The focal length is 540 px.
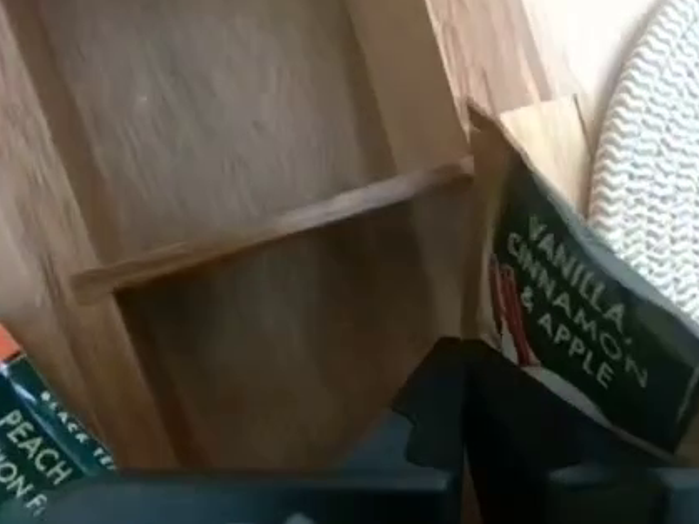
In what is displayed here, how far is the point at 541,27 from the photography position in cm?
15.3

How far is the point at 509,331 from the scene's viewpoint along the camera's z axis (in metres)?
0.100

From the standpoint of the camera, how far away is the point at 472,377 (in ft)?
0.281

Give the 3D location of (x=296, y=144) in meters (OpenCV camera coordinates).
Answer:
(-0.013, -0.029, 0.134)

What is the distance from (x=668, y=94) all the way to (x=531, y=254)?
0.102 meters

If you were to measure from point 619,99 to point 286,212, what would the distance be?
105 millimetres

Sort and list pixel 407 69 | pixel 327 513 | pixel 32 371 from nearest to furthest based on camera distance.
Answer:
1. pixel 327 513
2. pixel 32 371
3. pixel 407 69

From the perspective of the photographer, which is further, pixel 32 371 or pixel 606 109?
pixel 606 109

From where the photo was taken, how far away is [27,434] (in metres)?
0.119

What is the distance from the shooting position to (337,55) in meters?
0.135

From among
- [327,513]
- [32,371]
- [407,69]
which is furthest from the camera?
[407,69]

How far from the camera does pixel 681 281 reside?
6.23 inches

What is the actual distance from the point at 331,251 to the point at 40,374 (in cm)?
6.8

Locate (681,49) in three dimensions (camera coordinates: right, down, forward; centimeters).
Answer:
(10.3, -6.6, 15.6)

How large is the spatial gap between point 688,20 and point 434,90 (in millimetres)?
89

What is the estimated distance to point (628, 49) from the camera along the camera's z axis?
0.160 m

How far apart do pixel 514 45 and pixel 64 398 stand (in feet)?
0.474

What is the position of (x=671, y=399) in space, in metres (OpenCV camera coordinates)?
(0.044, 0.019, 0.069)

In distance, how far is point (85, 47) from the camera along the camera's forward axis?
12.4 centimetres

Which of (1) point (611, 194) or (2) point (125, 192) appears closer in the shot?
(2) point (125, 192)

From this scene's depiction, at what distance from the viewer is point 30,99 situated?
122 mm

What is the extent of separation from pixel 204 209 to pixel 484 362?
0.245 ft

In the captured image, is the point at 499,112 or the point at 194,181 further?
the point at 499,112
